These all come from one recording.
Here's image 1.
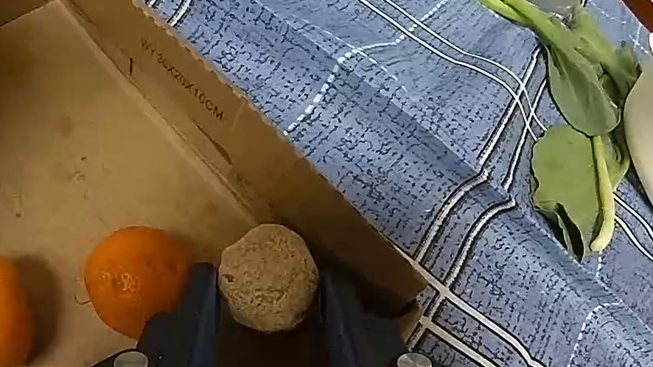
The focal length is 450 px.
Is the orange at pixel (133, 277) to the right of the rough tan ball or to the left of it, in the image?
left
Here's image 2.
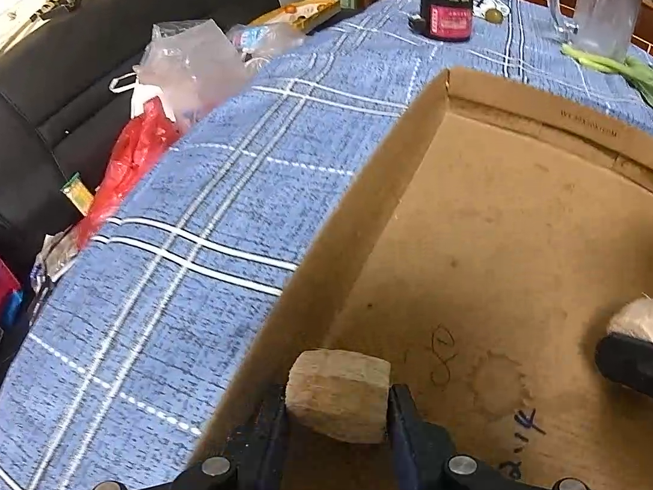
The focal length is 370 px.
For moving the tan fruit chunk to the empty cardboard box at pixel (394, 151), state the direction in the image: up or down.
up
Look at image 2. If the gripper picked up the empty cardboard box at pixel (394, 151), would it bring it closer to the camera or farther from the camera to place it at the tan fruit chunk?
closer
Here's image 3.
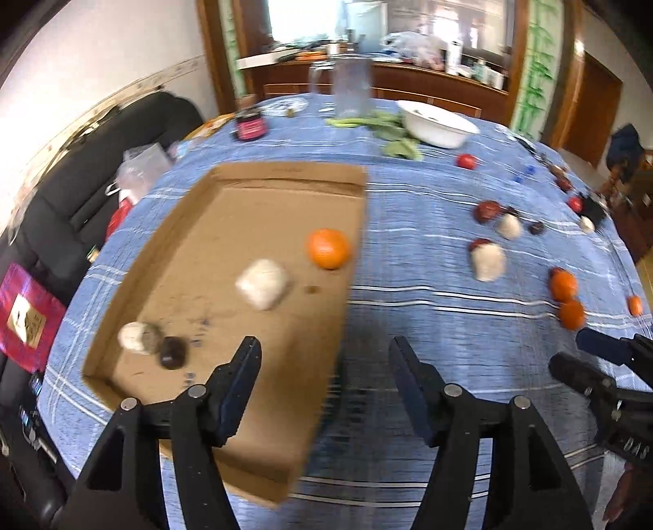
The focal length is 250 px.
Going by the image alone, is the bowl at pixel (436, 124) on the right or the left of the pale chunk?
right
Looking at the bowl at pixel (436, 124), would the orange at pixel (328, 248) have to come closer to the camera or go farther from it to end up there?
farther
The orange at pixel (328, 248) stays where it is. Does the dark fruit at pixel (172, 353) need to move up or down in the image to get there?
up
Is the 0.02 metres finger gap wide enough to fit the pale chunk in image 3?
no
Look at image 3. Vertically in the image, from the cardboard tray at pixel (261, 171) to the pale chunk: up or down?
down
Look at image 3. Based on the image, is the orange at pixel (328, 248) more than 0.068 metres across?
no
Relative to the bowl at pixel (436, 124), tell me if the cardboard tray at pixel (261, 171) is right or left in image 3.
left
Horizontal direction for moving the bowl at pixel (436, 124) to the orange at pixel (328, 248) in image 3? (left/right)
left
